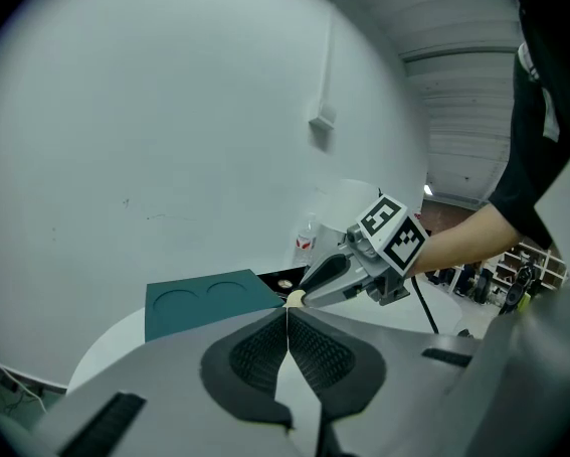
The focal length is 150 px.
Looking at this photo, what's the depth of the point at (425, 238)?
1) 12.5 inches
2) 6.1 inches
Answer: 2
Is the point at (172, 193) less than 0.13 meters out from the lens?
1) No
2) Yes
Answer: 1
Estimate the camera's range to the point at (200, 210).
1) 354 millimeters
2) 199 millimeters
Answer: 1
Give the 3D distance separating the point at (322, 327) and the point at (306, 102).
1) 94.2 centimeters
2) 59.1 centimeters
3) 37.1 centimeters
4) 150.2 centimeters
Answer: 2
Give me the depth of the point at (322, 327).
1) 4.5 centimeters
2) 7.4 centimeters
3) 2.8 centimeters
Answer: 2
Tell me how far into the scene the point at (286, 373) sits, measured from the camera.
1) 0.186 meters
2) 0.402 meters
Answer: 1
